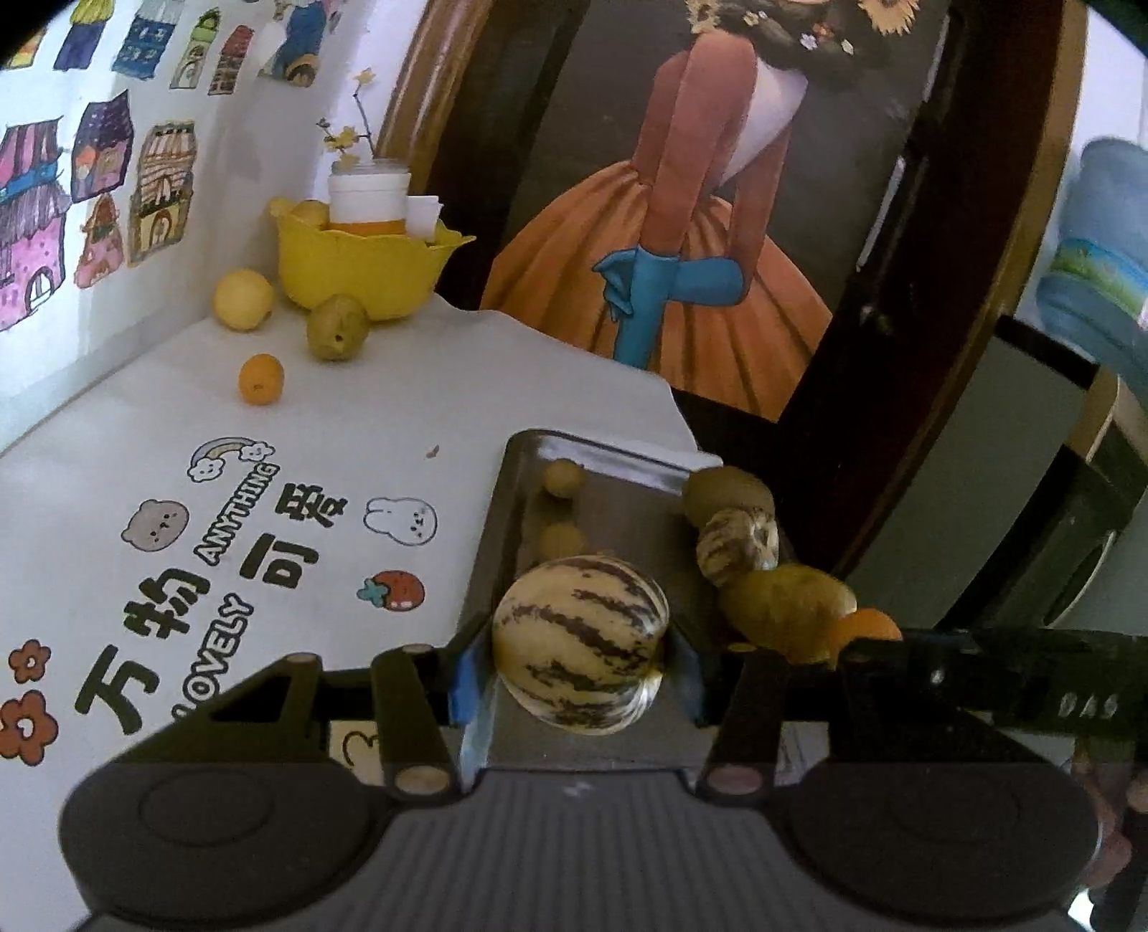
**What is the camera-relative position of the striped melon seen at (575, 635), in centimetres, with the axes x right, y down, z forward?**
[-0.1, 3.4, 12.7]

